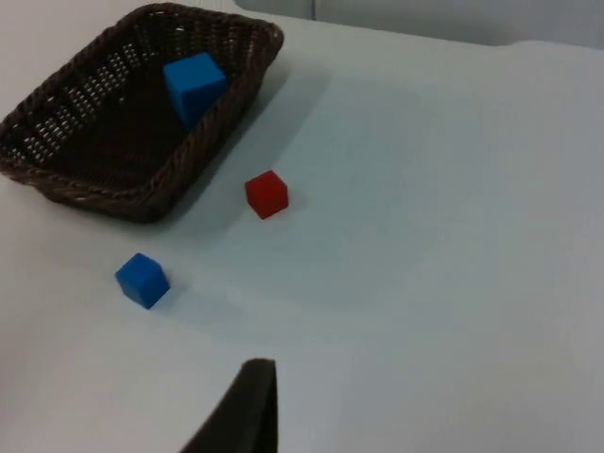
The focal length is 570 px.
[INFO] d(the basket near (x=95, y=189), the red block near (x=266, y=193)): 14.4 cm
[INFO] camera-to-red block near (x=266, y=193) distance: 51.8 cm
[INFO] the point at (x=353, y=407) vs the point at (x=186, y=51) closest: the point at (x=353, y=407)
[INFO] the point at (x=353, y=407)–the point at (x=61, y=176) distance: 30.9 cm
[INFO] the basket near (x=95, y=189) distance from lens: 48.1 cm
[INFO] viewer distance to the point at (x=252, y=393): 9.8 cm
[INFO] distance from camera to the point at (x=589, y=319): 44.4 cm
